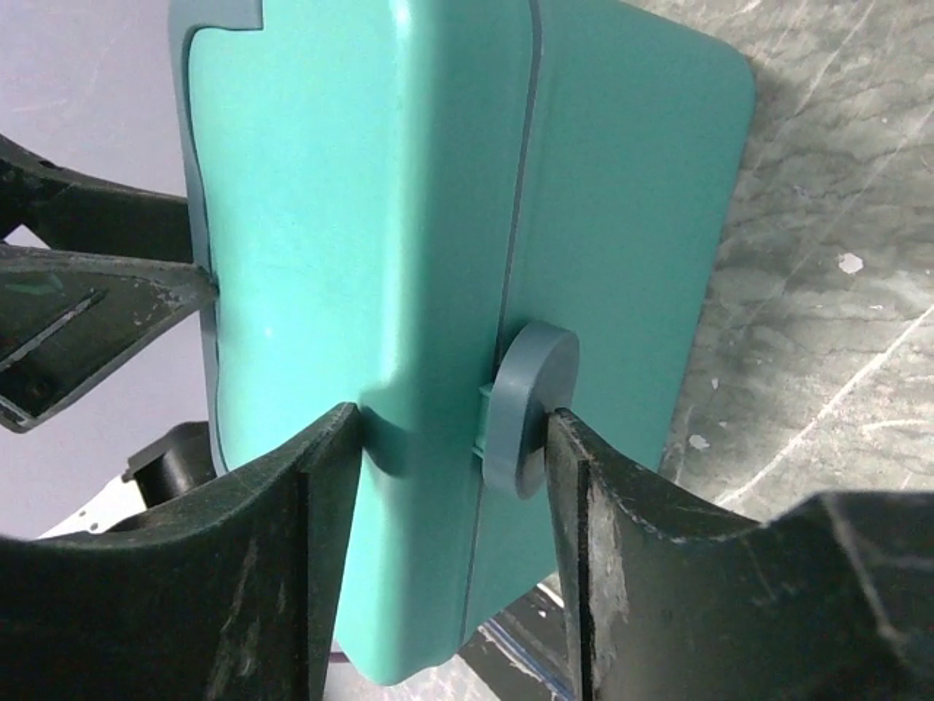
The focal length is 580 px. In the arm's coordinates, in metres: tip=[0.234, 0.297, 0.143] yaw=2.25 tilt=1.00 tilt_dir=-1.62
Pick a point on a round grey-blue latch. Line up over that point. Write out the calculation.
Round grey-blue latch: pixel (536, 378)
Spot straight below the gripper: (466, 411)
Error right in the picture ≈ 0.018 m
Error up in the picture ≈ 0.013 m
Picture right, in the arm's axes = (cos(yaw), sin(yaw)) = (cos(2.25), sin(2.25)) = (-0.628, 0.778)
Picture up, in the arm's axes = (-sin(yaw), cos(yaw)) = (-0.778, -0.628)
Move = error right * picture right + error up * picture up = 0.018 * (-0.628, 0.778) + 0.013 * (-0.778, -0.628) = (-0.021, 0.006) m
Target = tip + move = (0.234, 0.297) + (-0.021, 0.006) = (0.213, 0.303) m
Distance to move = sqrt((-0.021)^2 + 0.006^2) = 0.022 m
Already lined up (within 0.02 m)? 0.022 >= 0.02, so no
